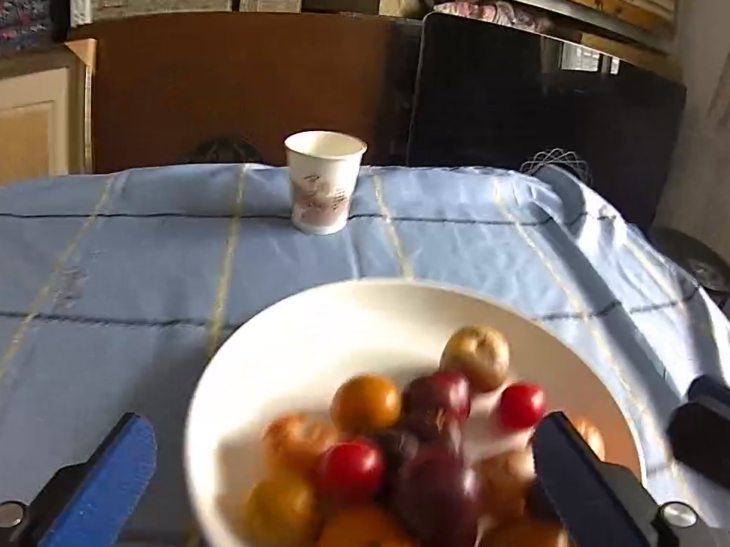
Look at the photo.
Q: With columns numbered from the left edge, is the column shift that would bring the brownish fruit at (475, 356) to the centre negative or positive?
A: negative
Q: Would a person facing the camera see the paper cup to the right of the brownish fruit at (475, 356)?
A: yes
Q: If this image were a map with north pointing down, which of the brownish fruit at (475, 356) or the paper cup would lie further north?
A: the brownish fruit
